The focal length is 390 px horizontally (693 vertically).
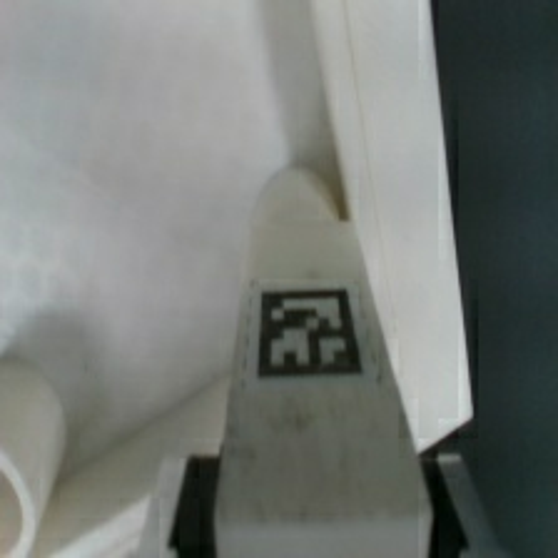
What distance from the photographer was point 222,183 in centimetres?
14.0

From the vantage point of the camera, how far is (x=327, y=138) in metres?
0.138

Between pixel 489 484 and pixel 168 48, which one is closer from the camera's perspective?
pixel 168 48

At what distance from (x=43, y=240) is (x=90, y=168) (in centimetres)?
2.4

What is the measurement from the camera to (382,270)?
12.1cm

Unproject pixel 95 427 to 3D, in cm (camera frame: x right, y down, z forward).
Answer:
(-7.5, 3.4, 15.9)

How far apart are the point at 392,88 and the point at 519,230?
0.077 m

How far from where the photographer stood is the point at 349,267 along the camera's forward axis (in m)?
0.096

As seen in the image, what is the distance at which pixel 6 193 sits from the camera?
5.37 inches

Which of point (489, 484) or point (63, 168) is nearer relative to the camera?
point (63, 168)

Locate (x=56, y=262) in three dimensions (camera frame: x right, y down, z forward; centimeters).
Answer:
(-8.2, -0.2, 14.3)

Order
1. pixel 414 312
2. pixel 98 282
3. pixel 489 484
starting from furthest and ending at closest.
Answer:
1. pixel 489 484
2. pixel 98 282
3. pixel 414 312

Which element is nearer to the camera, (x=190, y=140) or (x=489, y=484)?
(x=190, y=140)

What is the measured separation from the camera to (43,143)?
13.3 centimetres

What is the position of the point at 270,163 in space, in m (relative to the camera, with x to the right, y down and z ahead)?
(-0.005, -0.022, 0.139)

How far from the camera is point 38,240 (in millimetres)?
141

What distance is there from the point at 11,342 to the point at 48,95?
0.057 metres

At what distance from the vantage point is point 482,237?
0.151 metres

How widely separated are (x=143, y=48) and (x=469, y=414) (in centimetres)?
12.9

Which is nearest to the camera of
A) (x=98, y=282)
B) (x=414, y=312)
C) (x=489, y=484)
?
(x=414, y=312)

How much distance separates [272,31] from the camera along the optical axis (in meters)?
0.129

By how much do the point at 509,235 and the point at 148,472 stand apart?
0.145m

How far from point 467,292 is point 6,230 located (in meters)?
0.172
